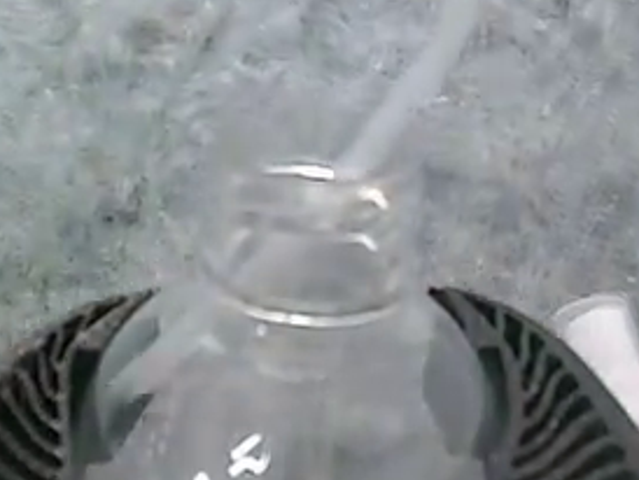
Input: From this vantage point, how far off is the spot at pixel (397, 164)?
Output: 23.9 cm
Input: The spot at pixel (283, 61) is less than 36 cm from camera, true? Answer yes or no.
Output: Yes
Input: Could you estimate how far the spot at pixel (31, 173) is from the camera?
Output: 22.5 cm
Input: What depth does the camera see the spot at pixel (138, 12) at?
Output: 24.5 cm
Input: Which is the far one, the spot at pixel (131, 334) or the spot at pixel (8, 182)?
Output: The spot at pixel (8, 182)
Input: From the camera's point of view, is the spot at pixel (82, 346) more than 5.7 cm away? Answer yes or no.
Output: Yes
